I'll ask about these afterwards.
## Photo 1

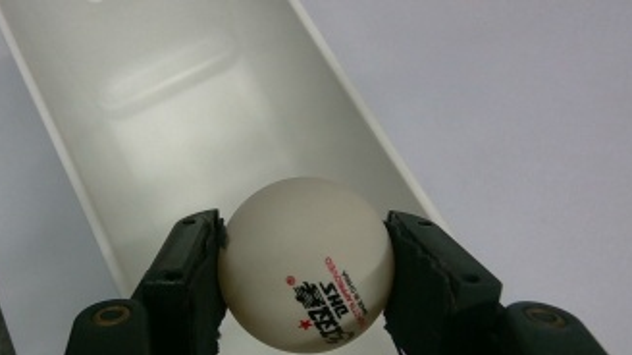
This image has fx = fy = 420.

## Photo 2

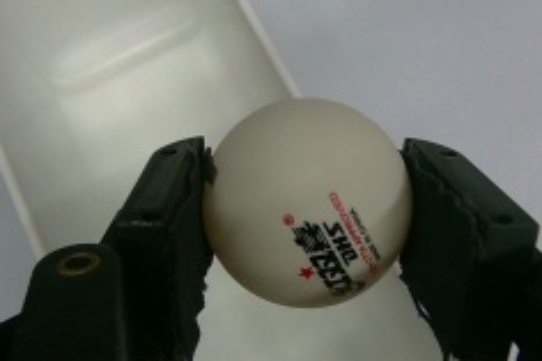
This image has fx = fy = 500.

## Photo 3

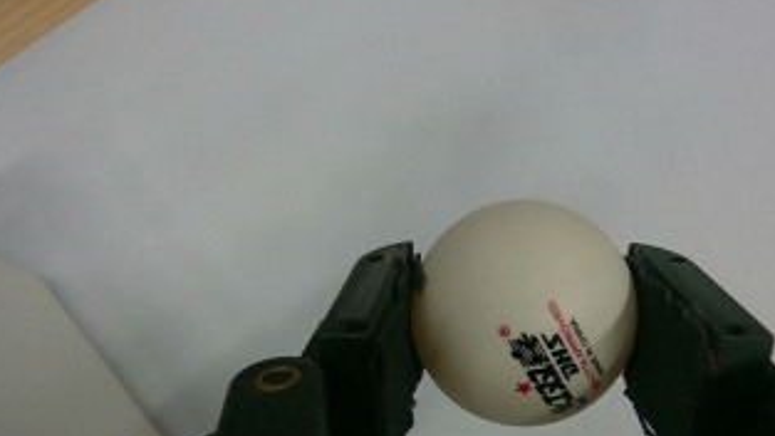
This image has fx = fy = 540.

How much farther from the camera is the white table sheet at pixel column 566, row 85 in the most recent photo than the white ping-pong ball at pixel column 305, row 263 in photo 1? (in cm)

17.3 cm

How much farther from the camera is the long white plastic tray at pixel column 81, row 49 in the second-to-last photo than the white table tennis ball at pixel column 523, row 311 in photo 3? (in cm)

17.4 cm

